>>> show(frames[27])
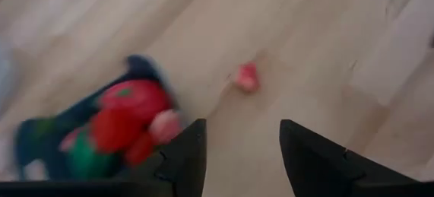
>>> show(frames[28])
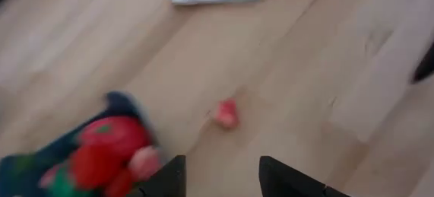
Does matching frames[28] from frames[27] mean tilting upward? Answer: yes
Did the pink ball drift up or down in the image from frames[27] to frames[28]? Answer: down
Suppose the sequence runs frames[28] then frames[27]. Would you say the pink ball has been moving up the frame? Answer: yes
